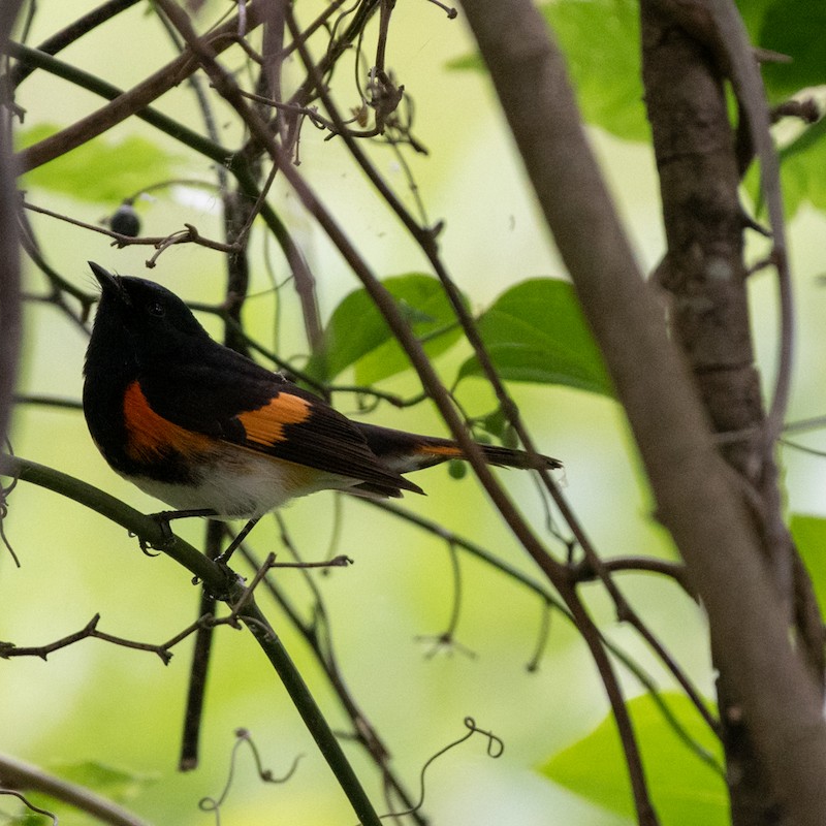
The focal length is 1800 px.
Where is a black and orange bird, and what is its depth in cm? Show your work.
Position in the image: (230, 417)
Edges: (85, 366), (558, 466)
Span in the image = √((558 - 85)² + (466 - 366)²) = 483 px
Actual span ≈ 11.3 cm
Depth = focal length × actual span / span in the image = 1800 × 11.3 / 483 = 42.1 cm
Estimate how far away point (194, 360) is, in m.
0.437
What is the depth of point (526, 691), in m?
0.568
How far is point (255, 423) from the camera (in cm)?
41.9
